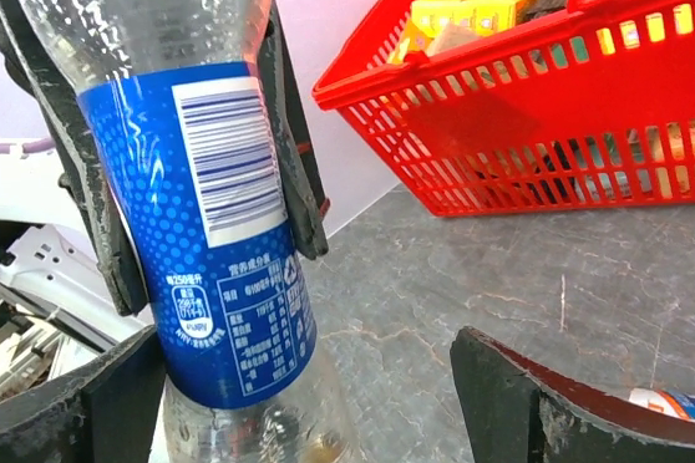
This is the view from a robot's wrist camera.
Q: Suppose a robot must pull the bottle seen at <155, 54>, not push it, so it ends up further off-centre in the image. Which side of the bottle seen at <155, 54> should the gripper hold, left or right?
A: Left
Q: If a curtain were drawn across the photo starting from the right edge, would the bottle seen at <155, 54> be hidden before the centre is?
A: No
